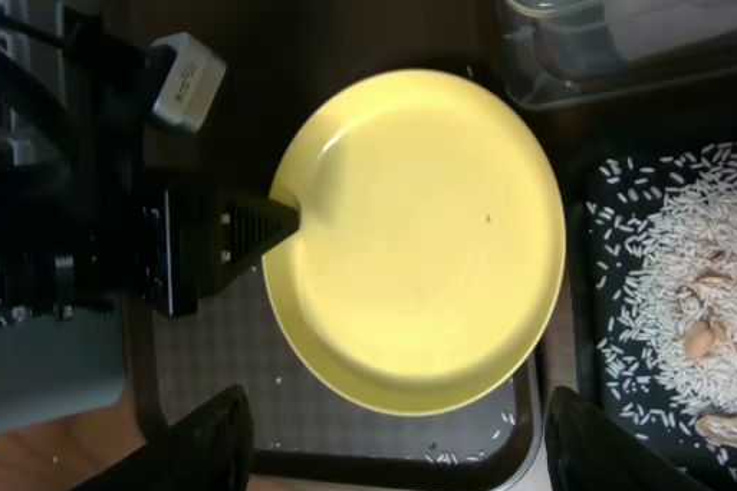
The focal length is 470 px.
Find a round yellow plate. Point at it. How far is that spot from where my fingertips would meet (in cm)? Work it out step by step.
Where the fingertips would meet: at (392, 427), depth ≈ 9.5 cm
Round yellow plate: at (421, 236), depth ≈ 27.1 cm
Ahead = object depth − fingertip depth = 27.1 − 9.5 = 17.6 cm
Right of the fingertips ≈ 1.6 cm
Down from the fingertips ≈ -4.7 cm
Total distance = √(ahead² + right² + down²) = √(17.6² + 1.6² + (-4.7)²) = 18.3 cm
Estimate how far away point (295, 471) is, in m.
0.306
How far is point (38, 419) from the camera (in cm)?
32.9
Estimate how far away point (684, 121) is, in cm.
22.1
